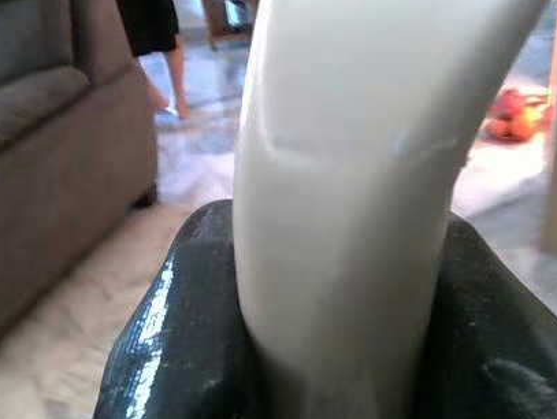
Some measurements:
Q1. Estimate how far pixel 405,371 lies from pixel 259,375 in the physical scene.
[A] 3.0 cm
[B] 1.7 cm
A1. B

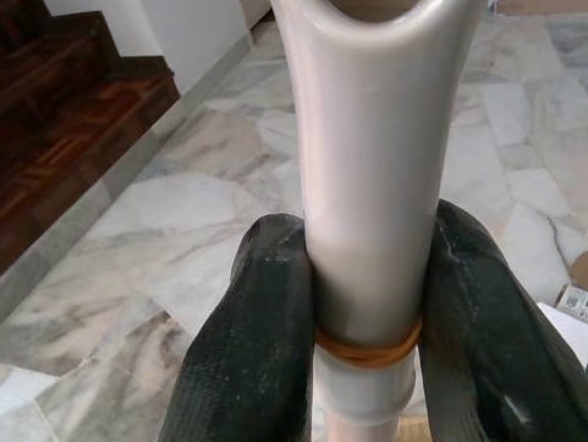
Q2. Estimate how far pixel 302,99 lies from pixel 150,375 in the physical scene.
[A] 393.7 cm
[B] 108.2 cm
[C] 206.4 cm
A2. B

